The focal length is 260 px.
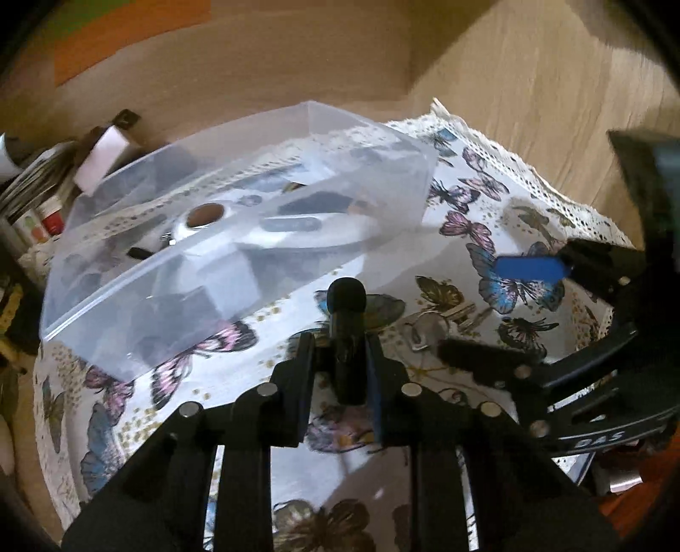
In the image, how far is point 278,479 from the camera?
3.84 inches

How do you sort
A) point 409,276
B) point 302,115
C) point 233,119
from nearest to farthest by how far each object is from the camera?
1. point 409,276
2. point 302,115
3. point 233,119

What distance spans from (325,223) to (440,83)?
0.358 meters

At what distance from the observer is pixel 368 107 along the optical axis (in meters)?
0.372

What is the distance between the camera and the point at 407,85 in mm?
363

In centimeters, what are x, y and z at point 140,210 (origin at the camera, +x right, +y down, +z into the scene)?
(-19.9, -6.4, 19.8)

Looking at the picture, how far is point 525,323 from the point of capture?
0.155 m

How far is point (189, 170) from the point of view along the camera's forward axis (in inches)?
8.36

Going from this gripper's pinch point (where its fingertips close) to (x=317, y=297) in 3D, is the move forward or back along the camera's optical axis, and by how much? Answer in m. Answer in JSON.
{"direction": "forward", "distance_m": 0.038}

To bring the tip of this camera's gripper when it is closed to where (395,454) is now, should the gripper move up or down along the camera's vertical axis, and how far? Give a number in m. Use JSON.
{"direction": "down", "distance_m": 0.056}

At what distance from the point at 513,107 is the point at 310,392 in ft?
1.246

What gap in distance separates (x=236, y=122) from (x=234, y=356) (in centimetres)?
20.3

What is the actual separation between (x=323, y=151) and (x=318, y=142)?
0.013m

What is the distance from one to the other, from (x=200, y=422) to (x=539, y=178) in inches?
15.45

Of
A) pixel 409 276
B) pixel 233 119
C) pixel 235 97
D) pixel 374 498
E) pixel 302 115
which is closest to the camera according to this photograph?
pixel 374 498

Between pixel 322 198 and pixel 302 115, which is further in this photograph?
pixel 302 115

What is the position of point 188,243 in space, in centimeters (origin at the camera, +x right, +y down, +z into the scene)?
(-6.3, -1.3, 9.5)

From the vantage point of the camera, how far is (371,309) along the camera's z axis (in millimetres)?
163

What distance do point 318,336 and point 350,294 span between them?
41 millimetres

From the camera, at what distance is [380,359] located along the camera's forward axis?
0.095 meters

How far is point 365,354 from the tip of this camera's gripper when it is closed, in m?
0.026

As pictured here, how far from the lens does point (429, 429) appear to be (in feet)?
0.194

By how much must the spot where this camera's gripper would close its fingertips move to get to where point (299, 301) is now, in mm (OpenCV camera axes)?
(-26, -18, 35)

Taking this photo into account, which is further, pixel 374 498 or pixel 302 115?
pixel 302 115

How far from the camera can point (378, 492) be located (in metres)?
0.094

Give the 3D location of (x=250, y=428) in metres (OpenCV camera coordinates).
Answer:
(-0.024, 0.042, 0.059)

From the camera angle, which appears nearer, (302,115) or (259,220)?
(259,220)
